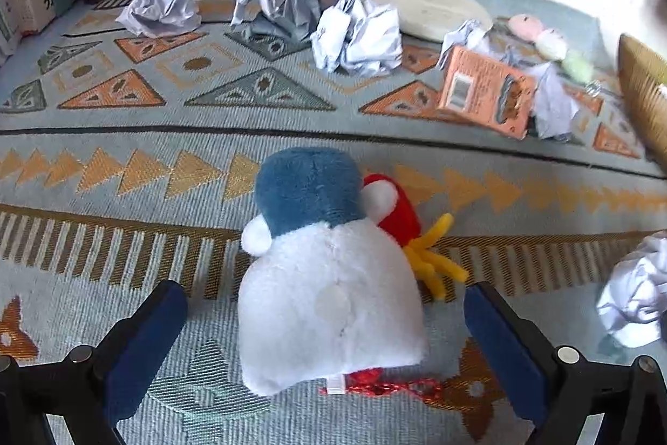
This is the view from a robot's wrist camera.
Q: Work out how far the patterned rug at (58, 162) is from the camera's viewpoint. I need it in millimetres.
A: 140 millimetres.
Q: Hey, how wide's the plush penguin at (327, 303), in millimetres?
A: 47 millimetres.
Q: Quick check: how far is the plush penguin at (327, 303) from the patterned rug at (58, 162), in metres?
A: 0.164 metres.
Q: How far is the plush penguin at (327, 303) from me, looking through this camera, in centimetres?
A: 8.2 centimetres.
